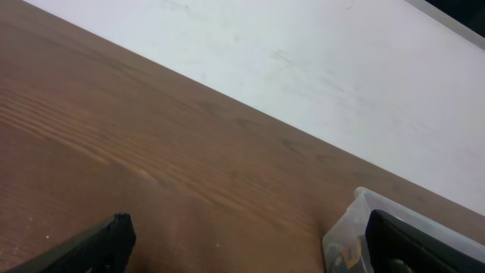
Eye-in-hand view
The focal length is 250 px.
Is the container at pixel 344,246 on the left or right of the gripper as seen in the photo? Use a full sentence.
Relative to the end effector, the container at pixel 344,246 falls on the right.
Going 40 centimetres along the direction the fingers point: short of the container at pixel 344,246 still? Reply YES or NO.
NO
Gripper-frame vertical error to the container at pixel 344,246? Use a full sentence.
The gripper's vertical error to the container at pixel 344,246, expressed in its own frame, is 18.1 centimetres down.
